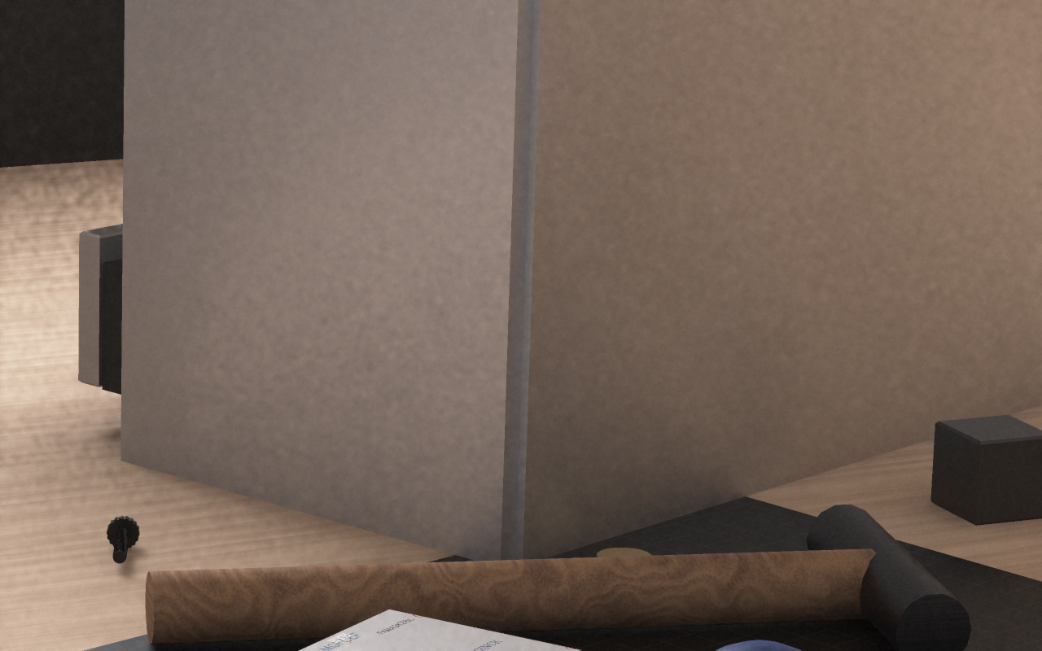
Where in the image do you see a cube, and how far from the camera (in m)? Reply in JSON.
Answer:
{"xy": [987, 469], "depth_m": 1.546}

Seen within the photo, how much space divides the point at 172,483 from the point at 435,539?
5.14 inches

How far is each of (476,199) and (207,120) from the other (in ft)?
0.450

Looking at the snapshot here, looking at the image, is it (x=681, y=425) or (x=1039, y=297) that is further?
(x=1039, y=297)

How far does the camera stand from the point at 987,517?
5.090 feet

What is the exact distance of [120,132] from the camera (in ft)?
7.186

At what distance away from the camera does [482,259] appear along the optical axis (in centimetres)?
145.8

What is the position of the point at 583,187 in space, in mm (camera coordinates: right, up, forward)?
(23, 50, 1469)

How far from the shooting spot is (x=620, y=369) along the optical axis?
150.5 centimetres

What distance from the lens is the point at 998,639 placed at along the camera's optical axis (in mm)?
1412

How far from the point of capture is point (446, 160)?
57.57 inches

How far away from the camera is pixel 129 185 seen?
1.573 metres

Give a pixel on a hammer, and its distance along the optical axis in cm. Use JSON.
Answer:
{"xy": [579, 592], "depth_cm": 139.1}

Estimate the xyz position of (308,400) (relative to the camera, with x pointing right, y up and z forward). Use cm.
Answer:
(-8.0, -2.8, 152.8)

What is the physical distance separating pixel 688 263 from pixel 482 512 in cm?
12.9

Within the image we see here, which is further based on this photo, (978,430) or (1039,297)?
(1039,297)

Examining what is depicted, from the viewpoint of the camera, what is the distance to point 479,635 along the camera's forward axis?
4.266 feet

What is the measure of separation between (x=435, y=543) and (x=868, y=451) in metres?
0.226

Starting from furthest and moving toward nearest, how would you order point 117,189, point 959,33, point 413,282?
point 117,189, point 959,33, point 413,282
